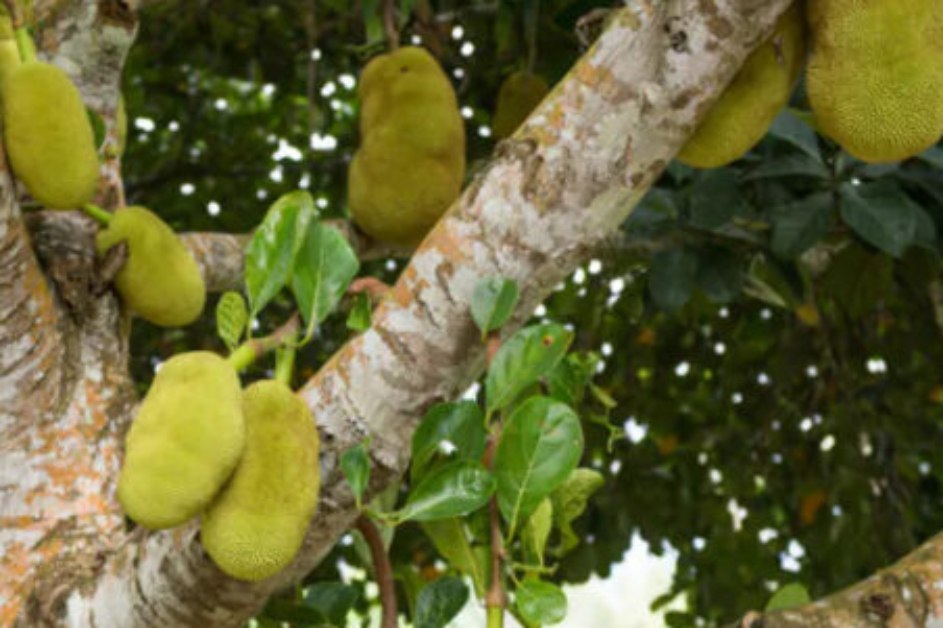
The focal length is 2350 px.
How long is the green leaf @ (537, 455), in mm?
That's around 157mm.
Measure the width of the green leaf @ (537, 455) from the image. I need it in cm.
My estimate is 9.9cm.
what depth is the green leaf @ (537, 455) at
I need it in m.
2.913m from the camera.
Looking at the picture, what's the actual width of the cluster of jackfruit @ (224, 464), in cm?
Probably around 23.9cm.
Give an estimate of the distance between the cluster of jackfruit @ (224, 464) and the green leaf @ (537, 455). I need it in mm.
Close to 431mm.
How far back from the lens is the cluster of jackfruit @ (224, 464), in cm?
Depth: 272.1cm.
